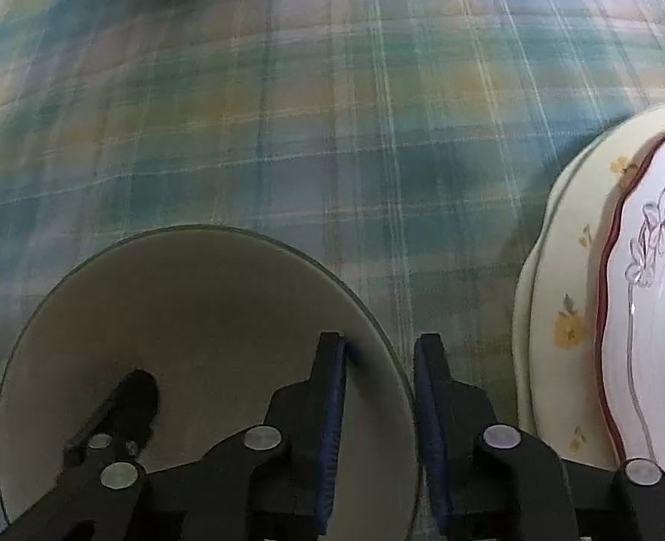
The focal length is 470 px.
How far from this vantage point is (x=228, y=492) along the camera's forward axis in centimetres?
6.9

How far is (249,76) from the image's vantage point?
0.224 metres

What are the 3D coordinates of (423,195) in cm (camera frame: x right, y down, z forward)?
(3.9, -3.2, 19.4)

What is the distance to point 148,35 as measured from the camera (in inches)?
9.68

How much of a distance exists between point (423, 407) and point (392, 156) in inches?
5.17

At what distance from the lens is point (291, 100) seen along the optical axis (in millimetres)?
216

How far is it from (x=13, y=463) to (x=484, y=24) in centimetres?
28.8

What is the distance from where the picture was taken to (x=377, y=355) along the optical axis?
11.3 cm

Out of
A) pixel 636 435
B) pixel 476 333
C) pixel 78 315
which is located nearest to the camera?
pixel 636 435

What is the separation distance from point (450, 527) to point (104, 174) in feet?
0.741

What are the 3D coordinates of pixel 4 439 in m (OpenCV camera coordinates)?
(-0.108, 0.057, 0.117)

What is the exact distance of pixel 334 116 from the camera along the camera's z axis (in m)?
0.210

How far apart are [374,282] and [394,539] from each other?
10.5 cm

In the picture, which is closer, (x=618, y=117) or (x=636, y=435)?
(x=636, y=435)

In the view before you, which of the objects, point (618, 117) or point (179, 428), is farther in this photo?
point (618, 117)

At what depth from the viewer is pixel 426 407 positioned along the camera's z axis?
0.096 meters

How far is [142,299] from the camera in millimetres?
144
